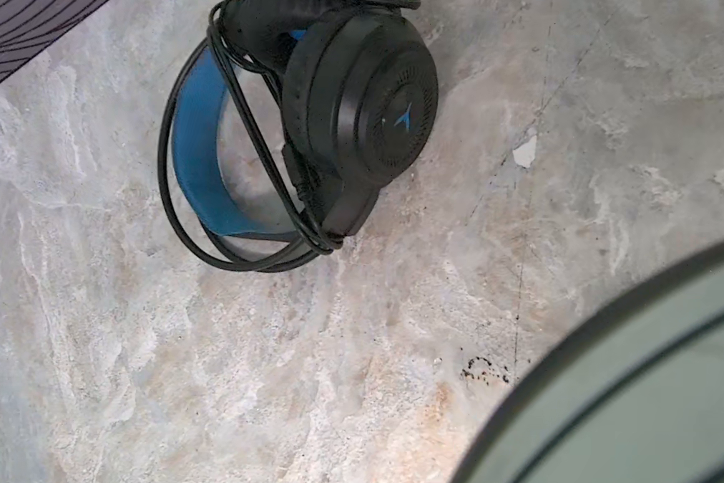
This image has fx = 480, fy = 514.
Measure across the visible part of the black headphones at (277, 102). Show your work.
Real size ≈ 16.3 cm
Opposite edges: (202, 42), (383, 186)
Size in the image = √((383 - 202)² + (186 - 42)²) = 231 px
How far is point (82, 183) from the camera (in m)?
0.437
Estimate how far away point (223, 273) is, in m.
0.386
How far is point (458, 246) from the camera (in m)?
0.332
